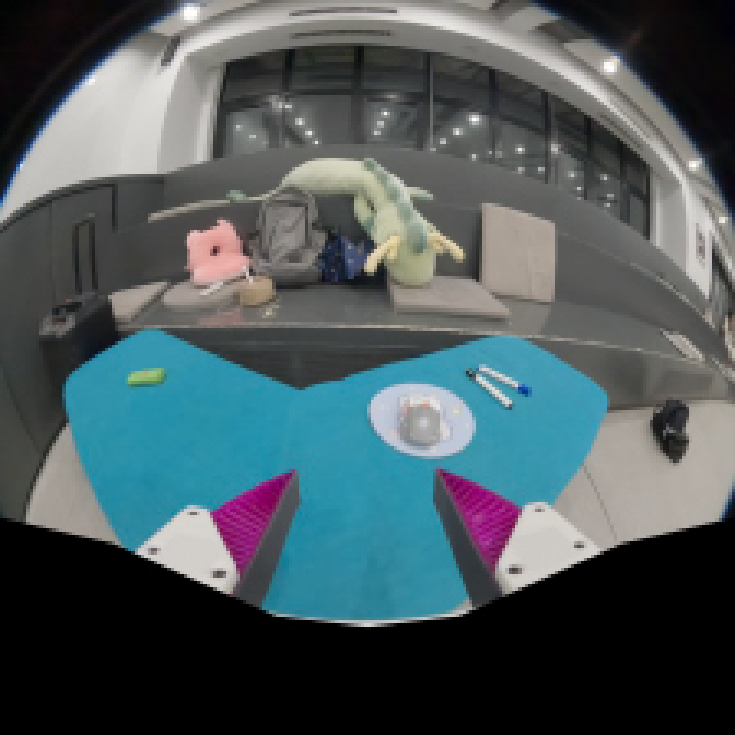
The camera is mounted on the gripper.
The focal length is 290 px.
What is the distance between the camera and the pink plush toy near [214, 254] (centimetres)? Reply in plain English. Close to 116.9 centimetres.
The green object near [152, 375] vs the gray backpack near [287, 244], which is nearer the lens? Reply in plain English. The green object is closer.
